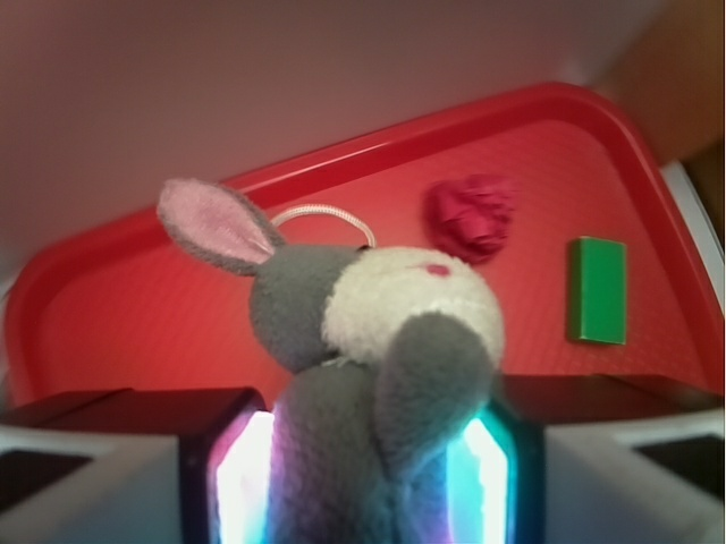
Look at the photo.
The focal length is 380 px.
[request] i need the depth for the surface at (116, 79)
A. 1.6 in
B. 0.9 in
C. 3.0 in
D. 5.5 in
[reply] D. 5.5 in
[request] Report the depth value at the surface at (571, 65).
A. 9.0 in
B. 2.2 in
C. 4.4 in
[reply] A. 9.0 in
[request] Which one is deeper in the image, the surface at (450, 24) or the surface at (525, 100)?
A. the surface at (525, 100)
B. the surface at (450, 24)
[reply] A. the surface at (525, 100)
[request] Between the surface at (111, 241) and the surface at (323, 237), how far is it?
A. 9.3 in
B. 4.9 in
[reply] B. 4.9 in
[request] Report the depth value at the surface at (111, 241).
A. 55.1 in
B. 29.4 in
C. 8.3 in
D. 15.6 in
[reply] C. 8.3 in
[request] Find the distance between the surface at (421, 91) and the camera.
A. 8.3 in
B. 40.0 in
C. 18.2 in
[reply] A. 8.3 in
